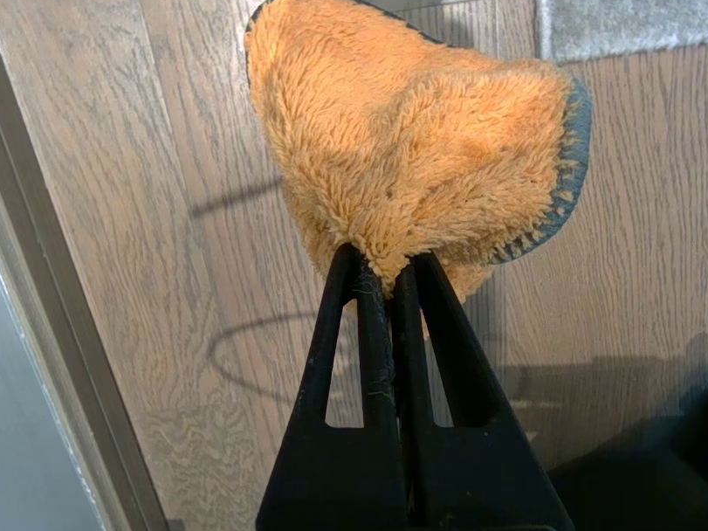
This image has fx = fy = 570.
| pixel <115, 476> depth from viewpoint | 0.518 metres |
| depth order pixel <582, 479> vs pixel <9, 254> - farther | Pixel <582, 479> |
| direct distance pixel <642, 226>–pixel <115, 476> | 0.515 metres |
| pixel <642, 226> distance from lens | 0.478 metres |
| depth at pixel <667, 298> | 0.502 metres |
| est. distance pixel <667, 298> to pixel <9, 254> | 0.537 metres |
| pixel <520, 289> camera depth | 0.500 metres |
